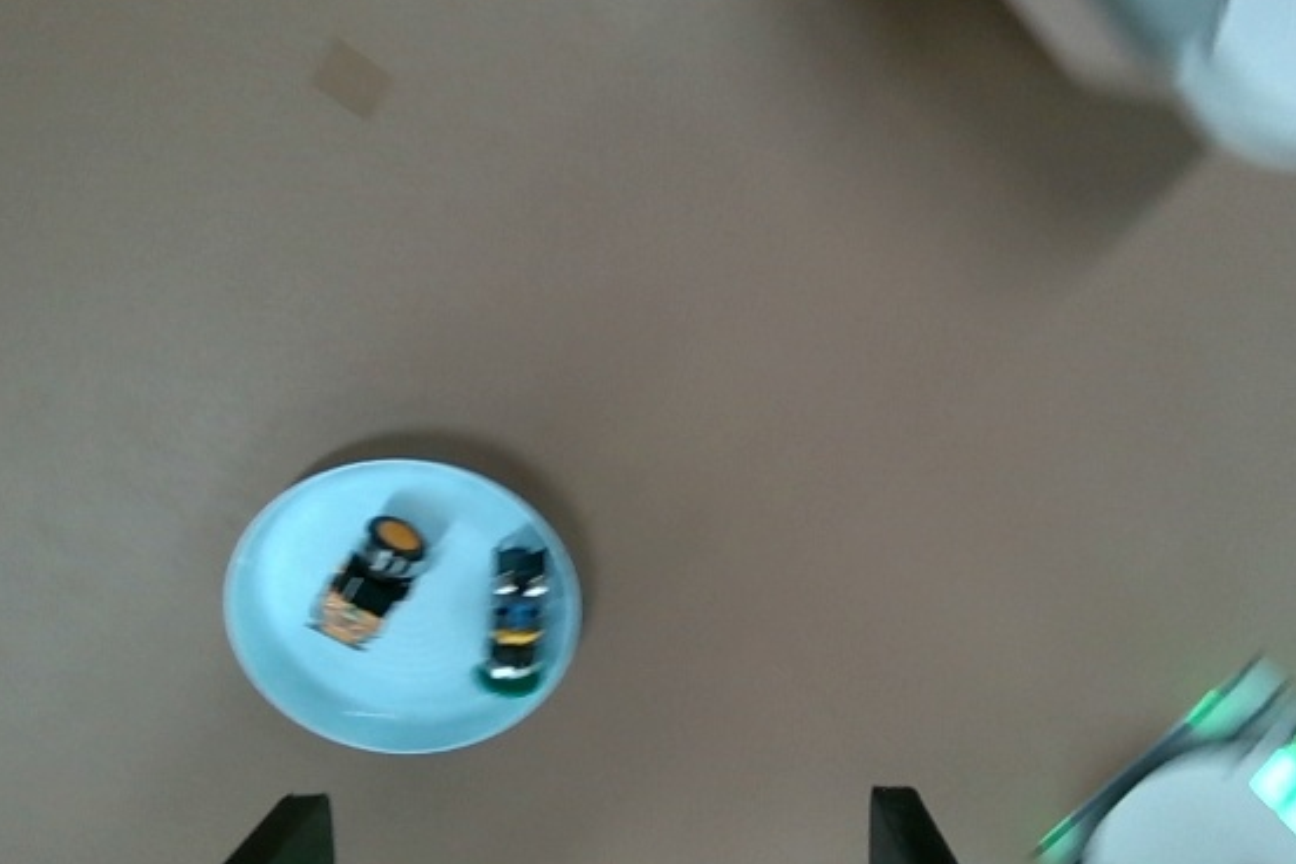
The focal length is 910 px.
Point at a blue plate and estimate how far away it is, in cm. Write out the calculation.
Position in the image: (405, 693)
Opposite edges: (226, 606), (581, 606)
Apparent size = 581 − 226 = 355 px
Actual size ≈ 19.1 cm
Distance from the camera = focal length × actual size ÷ apparent size = 910 × 19.1 ÷ 355 = 49.0 cm
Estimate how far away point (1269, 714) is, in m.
0.630
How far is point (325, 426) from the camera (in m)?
0.472
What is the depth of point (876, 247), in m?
0.470
